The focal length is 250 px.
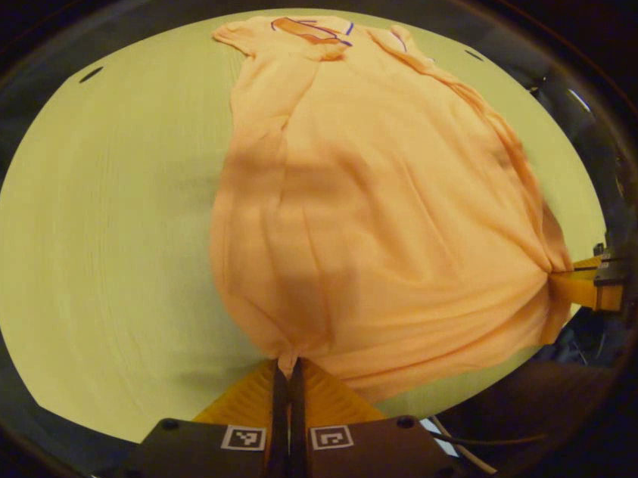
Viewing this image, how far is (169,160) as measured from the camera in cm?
17.8

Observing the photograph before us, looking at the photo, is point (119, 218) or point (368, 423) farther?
point (119, 218)

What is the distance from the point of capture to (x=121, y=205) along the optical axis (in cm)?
16.3

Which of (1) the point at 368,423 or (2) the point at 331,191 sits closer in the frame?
(1) the point at 368,423

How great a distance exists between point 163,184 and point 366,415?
231 mm

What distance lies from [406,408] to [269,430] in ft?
0.641

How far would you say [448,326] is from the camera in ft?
0.611

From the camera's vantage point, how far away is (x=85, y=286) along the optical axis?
142 mm

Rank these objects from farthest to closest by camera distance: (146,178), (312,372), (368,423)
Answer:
(146,178) → (312,372) → (368,423)

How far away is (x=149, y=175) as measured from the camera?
0.173 metres

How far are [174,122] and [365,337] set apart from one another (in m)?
0.288

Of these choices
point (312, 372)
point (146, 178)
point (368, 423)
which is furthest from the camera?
point (146, 178)

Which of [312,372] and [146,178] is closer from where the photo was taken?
[312,372]

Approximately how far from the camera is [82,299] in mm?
138

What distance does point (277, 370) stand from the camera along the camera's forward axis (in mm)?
123

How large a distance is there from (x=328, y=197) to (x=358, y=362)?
151mm

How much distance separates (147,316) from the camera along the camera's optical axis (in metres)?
0.147

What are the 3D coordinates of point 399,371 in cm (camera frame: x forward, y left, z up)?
(18.0, -7.7, -13.2)

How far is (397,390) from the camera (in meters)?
0.177

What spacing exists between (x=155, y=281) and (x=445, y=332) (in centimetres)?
25.5

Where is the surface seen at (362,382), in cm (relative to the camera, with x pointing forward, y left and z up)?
(17.4, -4.2, -13.9)

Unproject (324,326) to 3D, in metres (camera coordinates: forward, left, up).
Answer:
(0.172, -0.005, -0.075)

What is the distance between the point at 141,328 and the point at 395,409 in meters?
0.253
